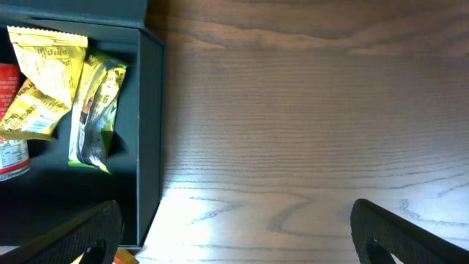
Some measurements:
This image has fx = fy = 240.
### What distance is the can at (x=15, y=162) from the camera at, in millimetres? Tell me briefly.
Estimated at 214 mm.

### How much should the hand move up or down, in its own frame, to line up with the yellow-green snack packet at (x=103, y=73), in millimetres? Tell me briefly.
It's 29 mm up.

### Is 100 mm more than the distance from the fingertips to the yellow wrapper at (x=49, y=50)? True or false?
False.

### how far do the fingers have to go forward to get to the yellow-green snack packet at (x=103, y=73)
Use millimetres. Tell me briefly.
Estimated 145 mm.

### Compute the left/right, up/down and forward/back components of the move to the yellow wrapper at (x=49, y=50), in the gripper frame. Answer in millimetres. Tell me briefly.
Shift 153 mm left, 50 mm up and 133 mm forward.

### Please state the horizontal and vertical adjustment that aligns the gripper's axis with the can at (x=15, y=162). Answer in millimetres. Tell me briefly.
Go 197 mm left and 44 mm down.

